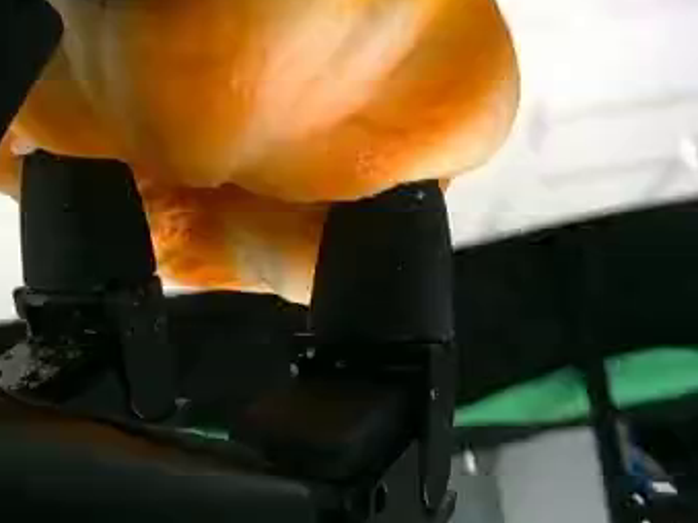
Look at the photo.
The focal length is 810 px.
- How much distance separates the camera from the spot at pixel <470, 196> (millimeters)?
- about 424 mm
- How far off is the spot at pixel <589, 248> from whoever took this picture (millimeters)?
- about 788 mm
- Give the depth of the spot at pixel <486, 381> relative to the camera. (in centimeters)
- about 77.6 cm
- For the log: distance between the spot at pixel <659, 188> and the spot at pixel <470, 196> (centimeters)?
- about 12.2 cm
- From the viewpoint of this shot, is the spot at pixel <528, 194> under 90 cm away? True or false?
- true
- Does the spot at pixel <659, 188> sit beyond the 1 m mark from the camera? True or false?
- false
